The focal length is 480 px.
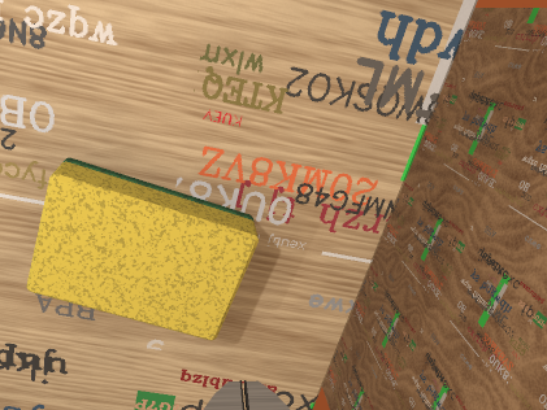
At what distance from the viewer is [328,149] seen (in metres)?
0.251

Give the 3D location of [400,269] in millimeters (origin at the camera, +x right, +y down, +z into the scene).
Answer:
(183, 97, 737)

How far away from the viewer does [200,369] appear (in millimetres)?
293

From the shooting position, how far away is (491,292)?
0.546 m

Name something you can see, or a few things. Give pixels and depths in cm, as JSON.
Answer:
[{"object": "sponge", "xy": [139, 249], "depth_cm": 22.5}]

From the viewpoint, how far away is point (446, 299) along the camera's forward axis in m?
0.618

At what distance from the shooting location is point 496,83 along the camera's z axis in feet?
2.038

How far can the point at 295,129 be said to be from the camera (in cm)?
24.5

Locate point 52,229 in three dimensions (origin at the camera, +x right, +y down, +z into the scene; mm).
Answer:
(-105, 11, 215)

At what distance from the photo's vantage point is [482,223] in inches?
23.07

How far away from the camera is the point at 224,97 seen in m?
0.234
